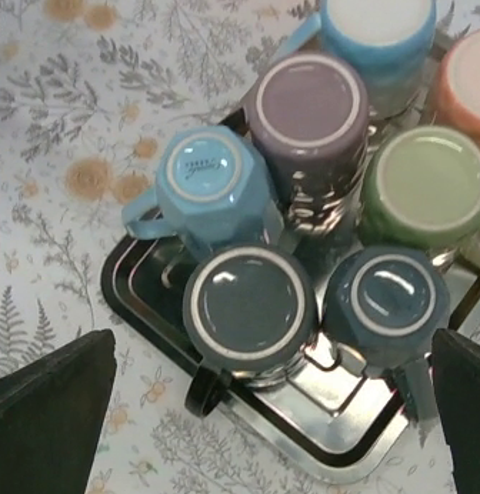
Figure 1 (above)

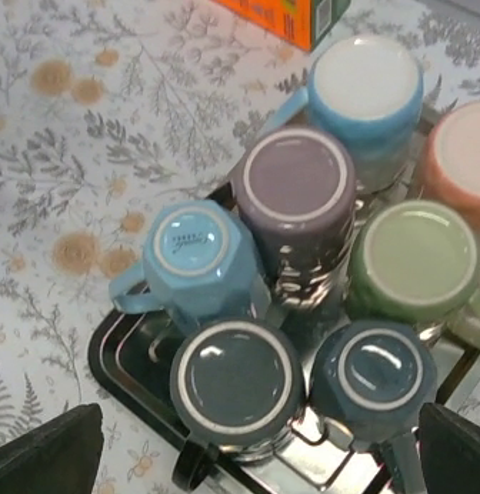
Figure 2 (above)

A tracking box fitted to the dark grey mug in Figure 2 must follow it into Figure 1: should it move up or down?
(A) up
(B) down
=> A
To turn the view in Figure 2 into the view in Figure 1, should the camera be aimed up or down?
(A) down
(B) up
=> A
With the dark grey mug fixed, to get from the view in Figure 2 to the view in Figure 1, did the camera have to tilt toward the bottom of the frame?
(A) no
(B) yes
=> B
